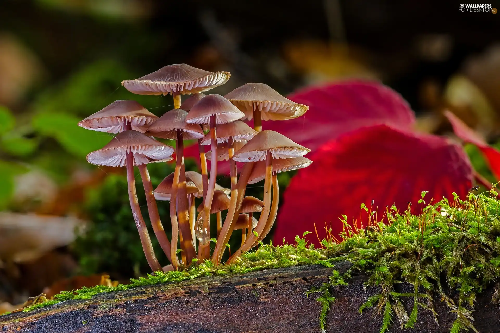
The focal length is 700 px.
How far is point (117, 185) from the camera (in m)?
0.276
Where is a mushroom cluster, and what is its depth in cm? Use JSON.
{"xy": [222, 147], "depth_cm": 19.4}
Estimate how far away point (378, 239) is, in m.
0.171
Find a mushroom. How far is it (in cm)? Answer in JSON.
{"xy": [121, 123], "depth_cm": 18.8}
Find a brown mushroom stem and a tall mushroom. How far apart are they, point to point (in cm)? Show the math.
Brown mushroom stem: pixel (210, 189), depth ~ 18.3 cm
Tall mushroom: pixel (176, 85), depth ~ 18.1 cm
Gap across the image ~ 2.8 cm
Depth gap = 18.3 - 18.1 = 0.2 cm
Total distance = sqrt(gap across the image**2 + depth gap**2) = sqrt(2.8**2 + 0.2**2) = 2.8 cm
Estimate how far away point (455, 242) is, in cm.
16.6
